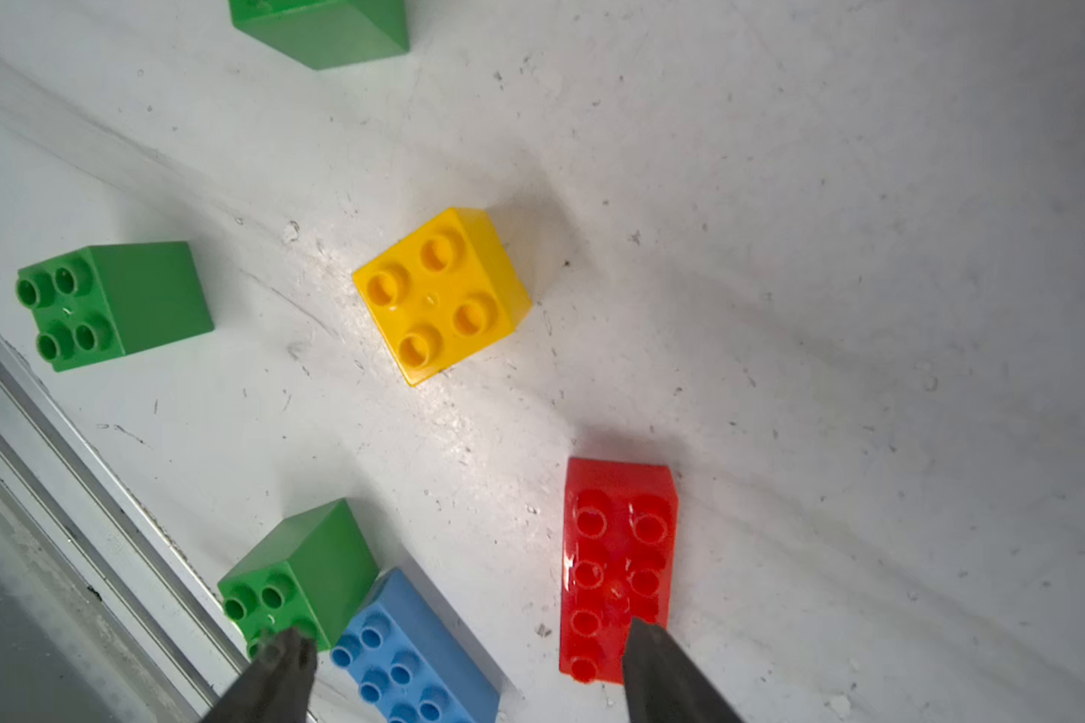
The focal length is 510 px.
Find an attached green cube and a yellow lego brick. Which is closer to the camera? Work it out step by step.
Attached green cube: pixel (303, 580), depth ≈ 15.9 cm
Yellow lego brick: pixel (443, 291), depth ≈ 12.2 cm
Depths: 12.2 < 15.9
Answer: yellow lego brick
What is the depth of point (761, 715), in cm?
17.0
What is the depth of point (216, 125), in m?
0.168
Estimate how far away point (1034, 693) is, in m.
0.148
